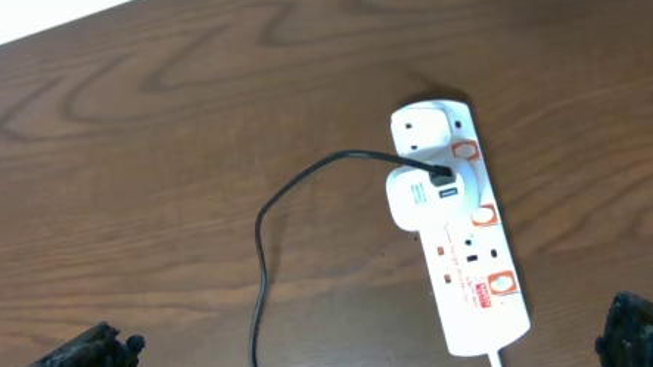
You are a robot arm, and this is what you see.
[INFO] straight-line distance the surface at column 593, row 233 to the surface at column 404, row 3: 26.7 cm.
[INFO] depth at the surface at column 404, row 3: 45.4 cm.
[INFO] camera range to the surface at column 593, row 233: 38.0 cm.
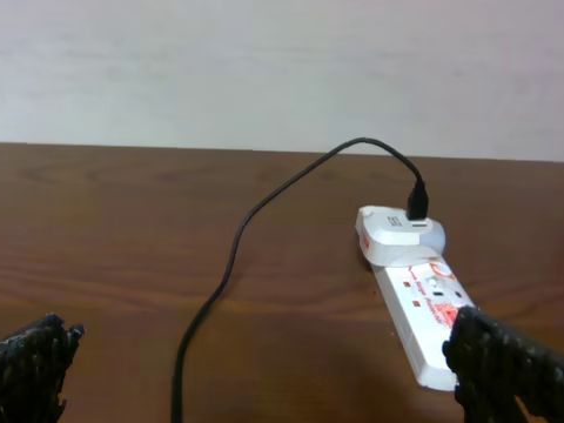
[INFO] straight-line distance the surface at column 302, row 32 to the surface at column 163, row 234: 34.3 cm.
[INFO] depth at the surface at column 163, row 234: 41.2 cm.
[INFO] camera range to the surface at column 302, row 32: 53.7 cm.
